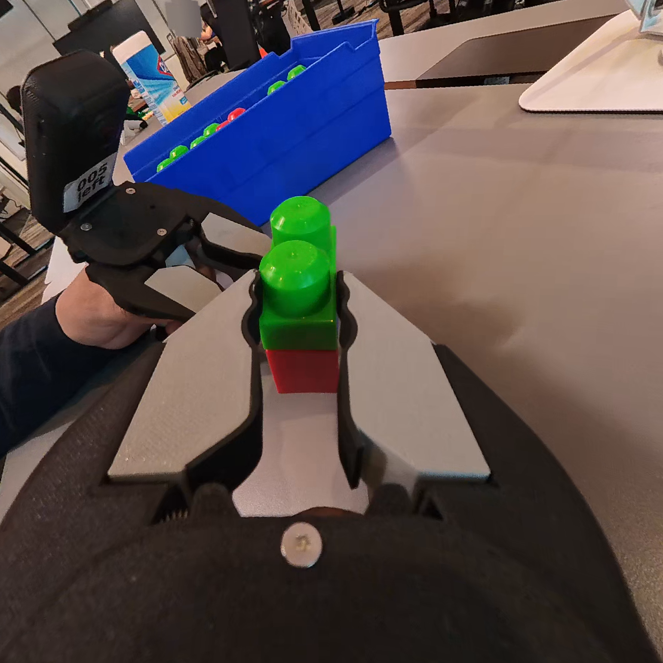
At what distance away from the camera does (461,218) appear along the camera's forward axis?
0.249 metres

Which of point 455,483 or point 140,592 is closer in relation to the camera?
point 140,592

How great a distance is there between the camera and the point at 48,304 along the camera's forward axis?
0.267m

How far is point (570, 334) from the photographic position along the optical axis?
0.568 ft

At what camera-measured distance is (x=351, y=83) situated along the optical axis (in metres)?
0.311

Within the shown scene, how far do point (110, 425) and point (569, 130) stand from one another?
13.20 inches

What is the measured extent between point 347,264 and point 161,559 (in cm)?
23.7

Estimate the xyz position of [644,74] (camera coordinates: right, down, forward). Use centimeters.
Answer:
(22.4, -18.7, 25.9)

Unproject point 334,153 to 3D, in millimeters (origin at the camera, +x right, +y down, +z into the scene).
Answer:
(2, -186, 348)

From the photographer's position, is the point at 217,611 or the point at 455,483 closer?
the point at 217,611

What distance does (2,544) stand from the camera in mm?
51

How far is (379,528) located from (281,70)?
556 millimetres

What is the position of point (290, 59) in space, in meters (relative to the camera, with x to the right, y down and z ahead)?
(-0.057, -0.373, 0.442)

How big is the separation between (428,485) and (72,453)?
0.219ft

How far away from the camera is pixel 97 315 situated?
0.239 m

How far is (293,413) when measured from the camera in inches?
8.04

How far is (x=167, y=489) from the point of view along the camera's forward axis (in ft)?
0.198

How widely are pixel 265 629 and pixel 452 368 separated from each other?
2.59 inches

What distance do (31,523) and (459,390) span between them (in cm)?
8.5

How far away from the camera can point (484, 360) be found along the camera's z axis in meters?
0.181
